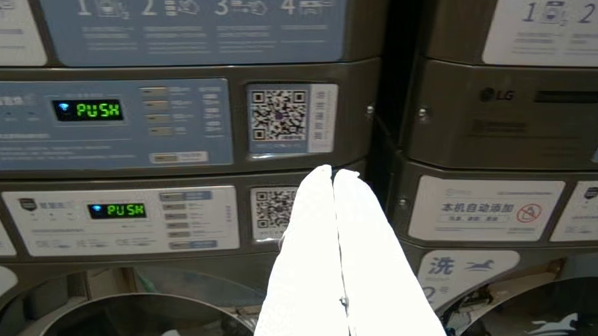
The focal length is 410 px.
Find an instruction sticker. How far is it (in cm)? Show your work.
Position in the image: (468, 209)
Edges: (413, 207), (551, 212)
Apparent size = √((551 - 413)² + (212 - 207)²) = 138 px
Physical size ≈ 19.2 cm
Depth = focal length · physical size / apparent size = 410 · 19.2 / 138 = 57.0 cm
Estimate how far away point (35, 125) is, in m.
0.44
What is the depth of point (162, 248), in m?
0.56
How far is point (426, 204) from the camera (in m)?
0.56
